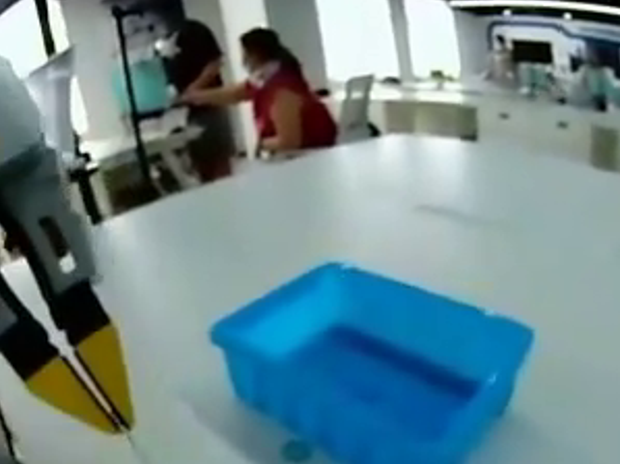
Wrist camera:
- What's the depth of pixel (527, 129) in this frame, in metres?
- approximately 2.444 metres
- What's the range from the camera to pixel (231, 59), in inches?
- approximately 168.9 inches
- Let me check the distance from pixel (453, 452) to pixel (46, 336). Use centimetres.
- approximately 19.1 centimetres
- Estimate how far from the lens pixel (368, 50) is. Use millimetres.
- approximately 5464 millimetres
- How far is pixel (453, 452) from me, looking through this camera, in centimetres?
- approximately 17.3 centimetres
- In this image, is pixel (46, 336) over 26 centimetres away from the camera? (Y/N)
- N
